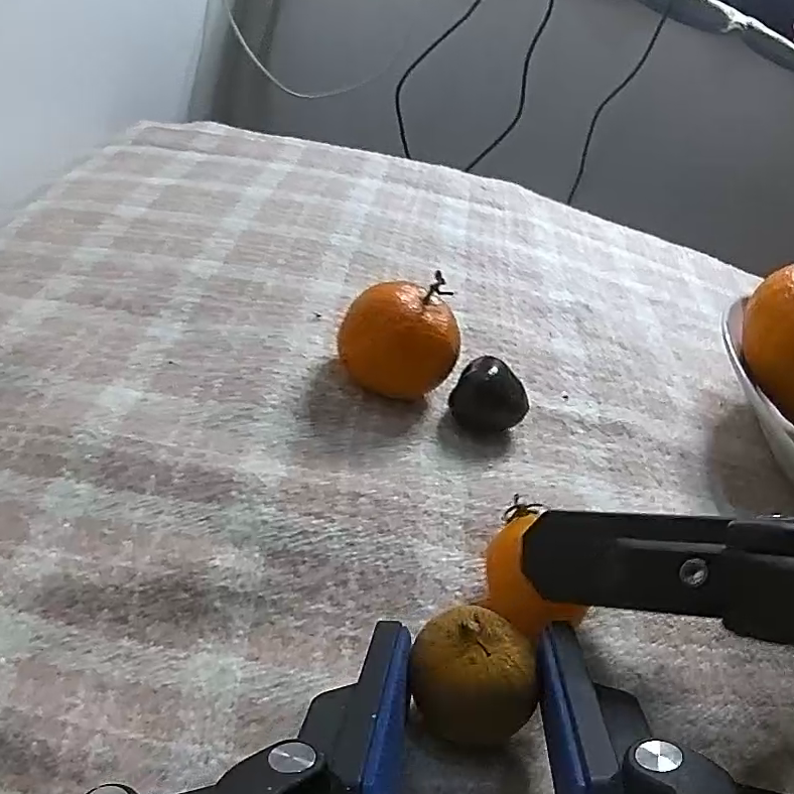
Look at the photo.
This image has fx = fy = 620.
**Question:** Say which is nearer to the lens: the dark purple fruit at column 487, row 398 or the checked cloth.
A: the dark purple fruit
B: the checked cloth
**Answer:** B

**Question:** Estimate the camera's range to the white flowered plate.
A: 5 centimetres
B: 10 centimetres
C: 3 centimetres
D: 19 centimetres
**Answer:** D

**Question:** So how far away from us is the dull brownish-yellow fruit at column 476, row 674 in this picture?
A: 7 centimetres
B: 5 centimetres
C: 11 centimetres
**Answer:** C

